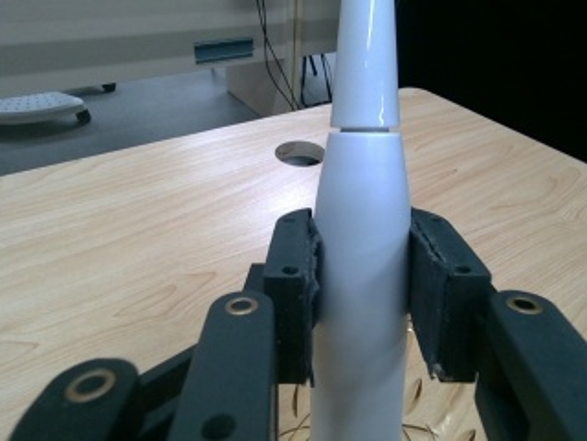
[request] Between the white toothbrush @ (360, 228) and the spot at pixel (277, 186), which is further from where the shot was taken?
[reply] The spot at pixel (277, 186)
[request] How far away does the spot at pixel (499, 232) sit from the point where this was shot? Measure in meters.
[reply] ~0.298 meters
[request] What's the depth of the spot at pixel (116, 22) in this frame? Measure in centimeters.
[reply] ~114.8 centimeters
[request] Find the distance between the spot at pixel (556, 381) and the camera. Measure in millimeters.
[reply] ~51 millimeters
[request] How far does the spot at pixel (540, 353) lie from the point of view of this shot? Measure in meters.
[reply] ~0.056 meters
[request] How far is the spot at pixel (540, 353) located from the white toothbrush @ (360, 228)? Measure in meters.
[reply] ~0.044 meters
